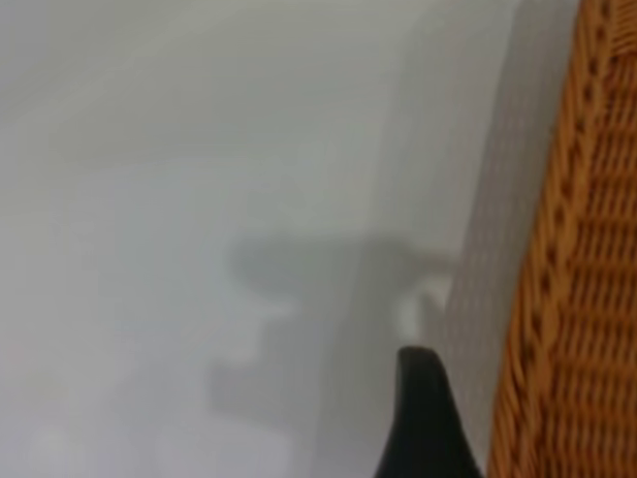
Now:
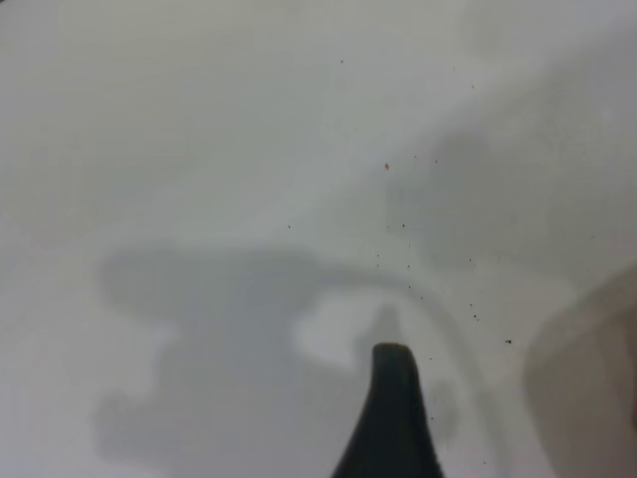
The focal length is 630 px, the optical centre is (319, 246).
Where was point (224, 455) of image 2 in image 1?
[327, 308]
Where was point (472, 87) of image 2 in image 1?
out of view
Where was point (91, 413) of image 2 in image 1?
[243, 238]
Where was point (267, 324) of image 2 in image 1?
[396, 224]
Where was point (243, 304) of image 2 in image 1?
[383, 201]
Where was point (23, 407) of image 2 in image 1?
[199, 214]
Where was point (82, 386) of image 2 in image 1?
[244, 216]
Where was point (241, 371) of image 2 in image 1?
[362, 251]
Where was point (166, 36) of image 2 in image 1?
out of view
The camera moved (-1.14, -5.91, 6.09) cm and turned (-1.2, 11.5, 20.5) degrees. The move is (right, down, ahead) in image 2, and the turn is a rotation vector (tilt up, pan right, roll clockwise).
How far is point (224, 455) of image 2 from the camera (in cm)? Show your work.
Match in image 1: (327, 308)
Lens distortion: small
With the camera's turn undone = (327, 308) rotated by (1.2, -11.5, -20.5) degrees = (221, 312)
Disparity in y = 312 - 455 = -143 px
Pixels from centre = 312 - 246 = 66 px
Depth = (focal length * move down - pixels from centre * move ahead) / disparity = (630 * (-5.91) - 66 * 6.09) / (-143) = (-3723.3 - 401.94) / (-143) = -4125.24 / (-143) = 28.8 cm
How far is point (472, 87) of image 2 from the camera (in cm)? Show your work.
Match in image 1: out of view, so can't triangulate
Depth by eye ≈ 32.8 cm
